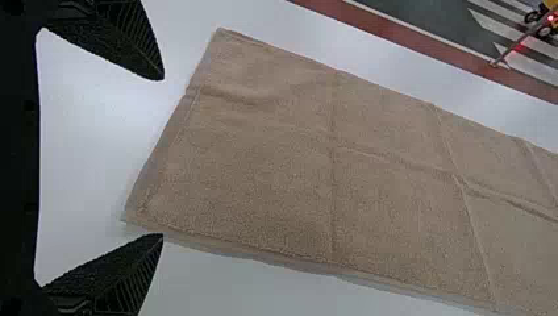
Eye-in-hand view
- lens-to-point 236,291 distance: 0.23 m
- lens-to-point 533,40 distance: 4.20 m
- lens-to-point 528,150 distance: 0.53 m
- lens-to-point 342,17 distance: 2.54 m
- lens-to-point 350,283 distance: 0.27 m
